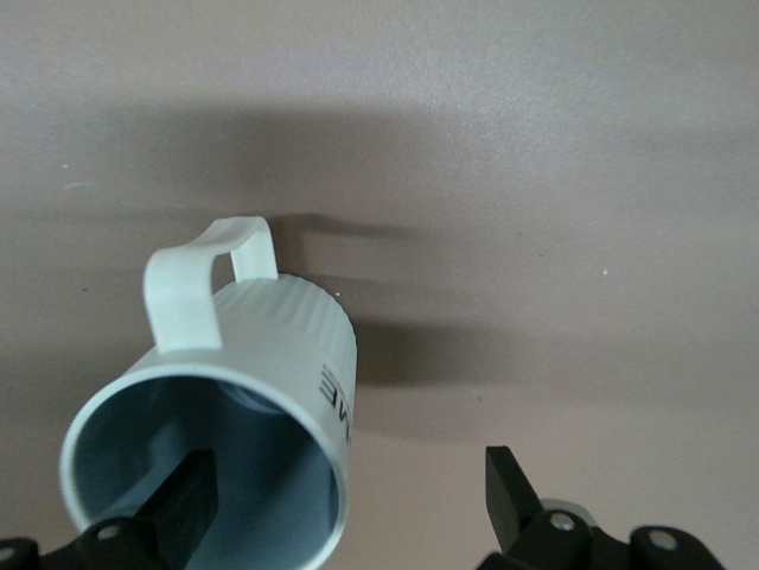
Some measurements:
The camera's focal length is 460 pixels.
Q: As seen by the hand camera, should the hand move up or down to line up on the cup located at x=286, y=344? Return JSON.
A: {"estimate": "up"}
